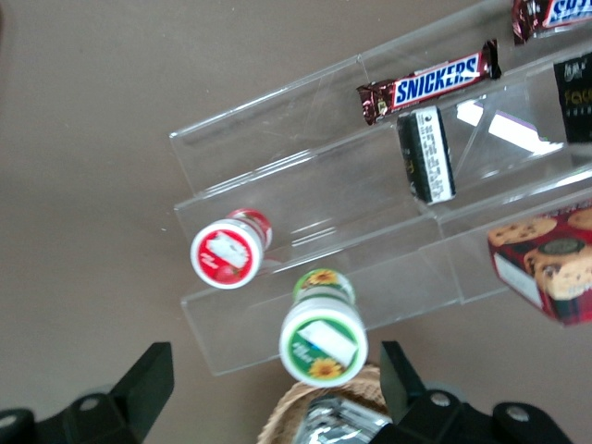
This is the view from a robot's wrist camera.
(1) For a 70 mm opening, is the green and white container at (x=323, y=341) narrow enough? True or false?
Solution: true
